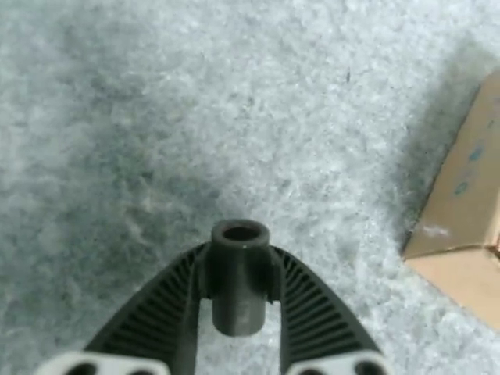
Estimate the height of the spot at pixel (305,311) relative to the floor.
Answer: 58 mm
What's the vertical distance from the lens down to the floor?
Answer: 150 mm
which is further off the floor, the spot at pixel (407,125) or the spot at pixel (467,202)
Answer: The spot at pixel (467,202)
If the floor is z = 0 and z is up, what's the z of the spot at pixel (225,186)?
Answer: 0 mm
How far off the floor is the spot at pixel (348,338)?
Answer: 69 mm
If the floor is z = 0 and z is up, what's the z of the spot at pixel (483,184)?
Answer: 37 mm
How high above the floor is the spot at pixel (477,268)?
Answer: 35 mm
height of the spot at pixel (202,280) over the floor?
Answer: 34 mm
